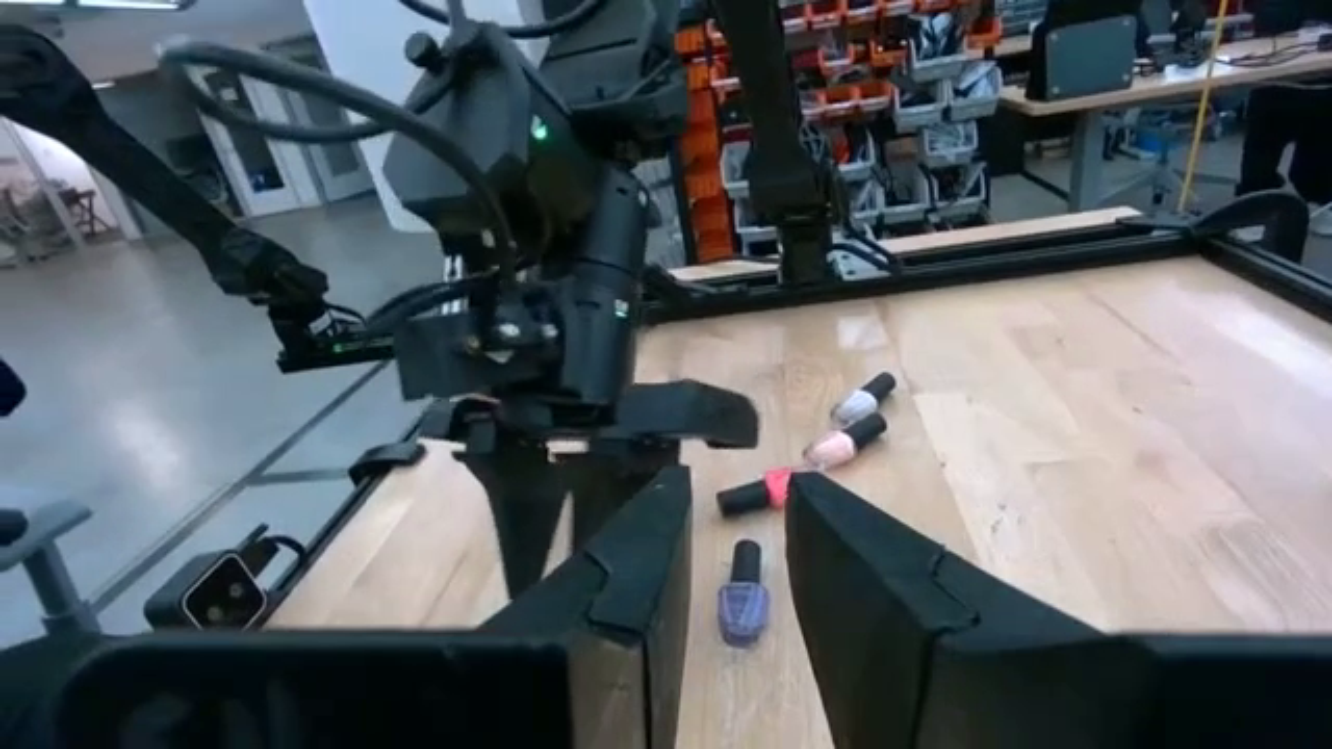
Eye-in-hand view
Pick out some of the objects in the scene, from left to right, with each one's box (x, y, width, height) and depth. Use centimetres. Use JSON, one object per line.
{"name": "wooden desk", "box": [271, 258, 1061, 491], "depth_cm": 40.7}
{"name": "purple nail polish bottle", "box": [718, 539, 52, 108], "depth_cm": 33.5}
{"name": "pink nail polish bottle", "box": [803, 414, 84, 56], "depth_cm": 44.4}
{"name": "gray storage bin", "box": [880, 166, 50, 59], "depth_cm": 222.2}
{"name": "gray storage bin", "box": [893, 81, 56, 52], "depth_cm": 209.2}
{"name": "gray storage bin", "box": [905, 40, 63, 43], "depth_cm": 201.3}
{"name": "gray storage bin", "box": [918, 121, 60, 48], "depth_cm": 212.4}
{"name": "gray storage bin", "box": [926, 162, 63, 56], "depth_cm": 217.4}
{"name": "gray storage bin", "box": [945, 60, 58, 63], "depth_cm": 204.4}
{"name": "orange storage bin", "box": [968, 17, 35, 33], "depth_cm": 204.0}
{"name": "wooden desk", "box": [1001, 40, 331, 170], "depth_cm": 184.1}

